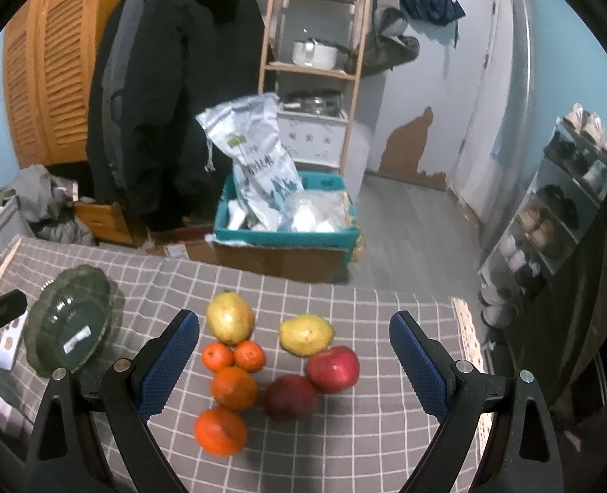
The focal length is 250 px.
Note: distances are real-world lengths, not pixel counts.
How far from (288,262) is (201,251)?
1.087 ft

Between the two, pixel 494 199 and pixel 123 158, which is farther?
pixel 494 199

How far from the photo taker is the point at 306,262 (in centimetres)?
64.7

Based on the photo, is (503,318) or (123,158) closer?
(123,158)

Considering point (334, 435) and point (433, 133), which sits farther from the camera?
point (433, 133)

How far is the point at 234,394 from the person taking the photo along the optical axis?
25.9 centimetres

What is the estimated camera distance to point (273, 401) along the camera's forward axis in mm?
257

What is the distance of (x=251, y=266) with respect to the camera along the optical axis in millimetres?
638

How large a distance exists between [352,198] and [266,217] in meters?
0.77

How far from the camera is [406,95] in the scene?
49.55 inches

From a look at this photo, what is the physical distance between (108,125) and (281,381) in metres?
0.72

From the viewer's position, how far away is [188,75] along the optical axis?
468 millimetres

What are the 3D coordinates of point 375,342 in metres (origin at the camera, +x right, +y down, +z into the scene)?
(0.121, 0.160, 0.385)

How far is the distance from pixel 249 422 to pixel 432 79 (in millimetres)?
1782

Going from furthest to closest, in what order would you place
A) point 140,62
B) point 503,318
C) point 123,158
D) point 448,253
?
1. point 448,253
2. point 503,318
3. point 123,158
4. point 140,62

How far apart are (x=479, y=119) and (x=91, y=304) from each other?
2.06 m

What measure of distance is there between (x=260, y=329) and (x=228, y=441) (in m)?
0.19

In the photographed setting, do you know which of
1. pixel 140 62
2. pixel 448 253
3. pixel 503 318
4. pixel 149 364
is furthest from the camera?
pixel 448 253

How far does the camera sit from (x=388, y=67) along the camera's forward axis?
650 mm

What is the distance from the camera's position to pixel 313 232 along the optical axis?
0.58 m

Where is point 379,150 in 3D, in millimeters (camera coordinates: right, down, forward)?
(514, -644, 1544)

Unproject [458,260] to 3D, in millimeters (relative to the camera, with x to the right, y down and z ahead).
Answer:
(804, 74, 1126)

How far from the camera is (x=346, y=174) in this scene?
3.866 feet
